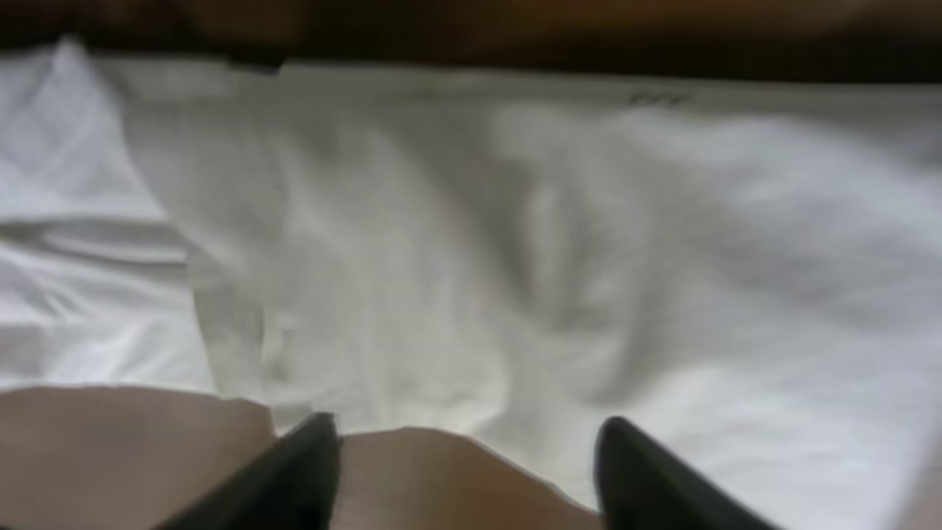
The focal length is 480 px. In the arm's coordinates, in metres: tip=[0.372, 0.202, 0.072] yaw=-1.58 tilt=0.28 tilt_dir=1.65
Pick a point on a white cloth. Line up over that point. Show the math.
White cloth: pixel (515, 256)
Going straight down, the gripper lands at: (527, 277)
Gap right in the image ~ -0.004 m
Gap up in the image ~ 0.007 m
Image right, in the arm's axes = (cos(yaw), sin(yaw)) = (cos(-1.58), sin(-1.58)) = (-0.009, -1.000)
Image up, in the arm's axes = (-sin(yaw), cos(yaw)) = (1.000, -0.009)
Move = gap right * image right + gap up * image up = -0.004 * (-0.009, -1.000) + 0.007 * (1.000, -0.009) = (0.007, 0.004) m
Target = tip + move = (0.372, 0.202) + (0.007, 0.004) = (0.379, 0.206) m
Length of the move = sqrt(0.007**2 + 0.004**2) = 0.008 m
Lined up before moving (within 0.02 m)? 0.008 < 0.02, so yes
